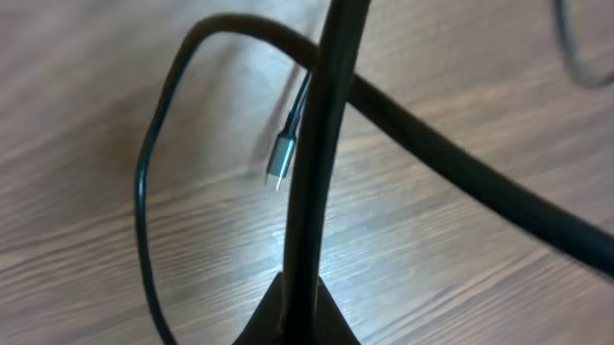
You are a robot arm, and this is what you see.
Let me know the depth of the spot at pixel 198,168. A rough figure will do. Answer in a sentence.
From where the picture was taken, the spot at pixel 198,168 is about 21 cm away.
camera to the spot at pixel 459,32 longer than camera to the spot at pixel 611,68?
no
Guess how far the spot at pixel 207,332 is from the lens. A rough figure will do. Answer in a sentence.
From the lens, the spot at pixel 207,332 is about 25 cm away.
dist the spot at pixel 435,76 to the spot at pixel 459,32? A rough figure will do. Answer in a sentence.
The Euclidean distance from the spot at pixel 435,76 to the spot at pixel 459,32 measures 3 cm.
